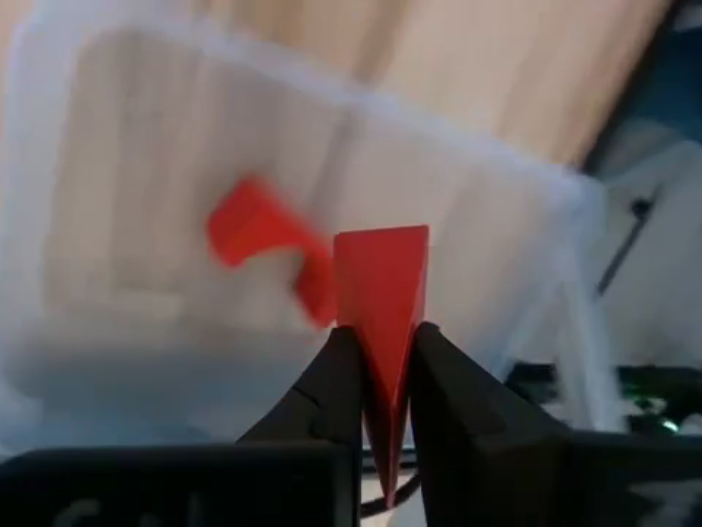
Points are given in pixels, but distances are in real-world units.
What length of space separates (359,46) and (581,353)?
18.4 cm

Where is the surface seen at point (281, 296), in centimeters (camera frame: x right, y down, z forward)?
(-3.2, 1.5, 21.8)

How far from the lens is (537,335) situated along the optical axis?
0.897 feet

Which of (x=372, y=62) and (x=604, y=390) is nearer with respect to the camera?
(x=372, y=62)

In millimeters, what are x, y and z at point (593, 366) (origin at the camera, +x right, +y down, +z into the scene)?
(123, 52, 244)

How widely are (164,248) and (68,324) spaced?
0.160 feet

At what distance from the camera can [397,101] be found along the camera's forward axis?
0.657 feet

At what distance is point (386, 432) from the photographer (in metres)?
0.085

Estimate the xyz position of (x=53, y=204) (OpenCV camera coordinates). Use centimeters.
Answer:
(-10.4, -2.1, 16.1)

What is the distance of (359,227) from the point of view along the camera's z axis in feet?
0.721

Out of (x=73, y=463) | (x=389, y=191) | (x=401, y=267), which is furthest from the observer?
(x=389, y=191)

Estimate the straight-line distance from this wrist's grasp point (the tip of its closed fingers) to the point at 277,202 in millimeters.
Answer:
91

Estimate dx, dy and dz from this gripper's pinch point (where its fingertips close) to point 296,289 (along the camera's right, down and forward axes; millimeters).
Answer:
(-31, -8, 109)

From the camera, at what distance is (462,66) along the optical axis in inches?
8.11

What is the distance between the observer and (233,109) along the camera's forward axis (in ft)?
0.564

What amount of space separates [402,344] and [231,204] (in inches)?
4.46

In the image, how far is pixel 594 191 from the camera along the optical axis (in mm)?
298

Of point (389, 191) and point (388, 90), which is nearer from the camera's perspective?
point (388, 90)

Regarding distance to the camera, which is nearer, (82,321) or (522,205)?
(82,321)

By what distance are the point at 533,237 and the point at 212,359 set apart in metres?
0.189

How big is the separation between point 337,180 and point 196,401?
0.408ft

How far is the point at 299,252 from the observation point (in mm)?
211

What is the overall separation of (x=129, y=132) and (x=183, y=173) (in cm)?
2.3

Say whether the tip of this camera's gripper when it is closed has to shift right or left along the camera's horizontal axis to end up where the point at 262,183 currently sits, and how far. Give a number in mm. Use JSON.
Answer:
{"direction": "left", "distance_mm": 41}

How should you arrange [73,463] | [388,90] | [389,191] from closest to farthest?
[73,463], [388,90], [389,191]

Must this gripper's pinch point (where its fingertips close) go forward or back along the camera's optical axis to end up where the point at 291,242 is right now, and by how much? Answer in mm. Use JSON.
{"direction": "forward", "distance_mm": 78}

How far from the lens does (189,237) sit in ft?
0.612
